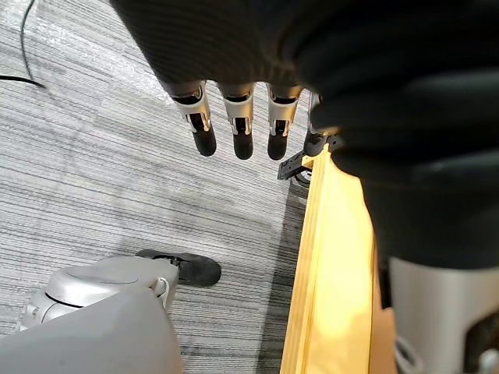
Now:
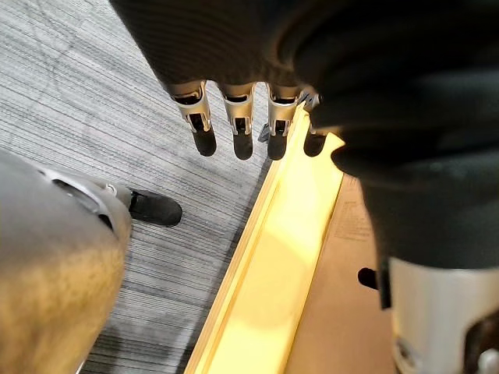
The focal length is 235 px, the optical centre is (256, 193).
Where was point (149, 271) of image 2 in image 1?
[201, 331]
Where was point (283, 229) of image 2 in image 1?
[333, 269]
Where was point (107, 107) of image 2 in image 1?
[138, 177]
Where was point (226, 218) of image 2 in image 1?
[263, 261]
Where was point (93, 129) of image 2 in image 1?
[128, 201]
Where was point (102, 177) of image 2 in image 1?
[144, 246]
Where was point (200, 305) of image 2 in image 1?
[255, 356]
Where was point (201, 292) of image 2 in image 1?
[253, 342]
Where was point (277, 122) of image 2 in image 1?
on the gripper
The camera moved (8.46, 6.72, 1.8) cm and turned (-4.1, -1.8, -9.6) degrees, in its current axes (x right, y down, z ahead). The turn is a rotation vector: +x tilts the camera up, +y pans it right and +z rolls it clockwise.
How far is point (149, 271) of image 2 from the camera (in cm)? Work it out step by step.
Match in image 1: (201, 331)
Lens distortion: small
With the camera's turn undone = (201, 331) rotated by (4.1, 1.8, 9.6) degrees = (191, 299)
Disparity in x = 191 - 149 = 42 px
Pixels from centre = 191 - 256 = -65 px
Depth = (focal length × move right - pixels from centre × move ahead) / disparity = (235 × 8.46 - (-65) × 1.8) / 42 = (1988.1 - (-117)) / 42 = 2105.1 / 42 = 50.1 cm
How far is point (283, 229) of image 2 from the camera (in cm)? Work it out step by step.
Match in image 1: (333, 269)
Lens distortion: small
With the camera's turn undone = (333, 269) rotated by (4.1, 1.8, 9.6) degrees = (327, 264)
Disparity in x = 327 - 283 = 44 px
Pixels from centre = 327 - 256 = 71 px
Depth = (focal length × move right - pixels from centre × move ahead) / disparity = (235 × 8.46 - 71 × 1.8) / 44 = (1988.1 - 127.8) / 44 = 1860.3 / 44 = 42.3 cm
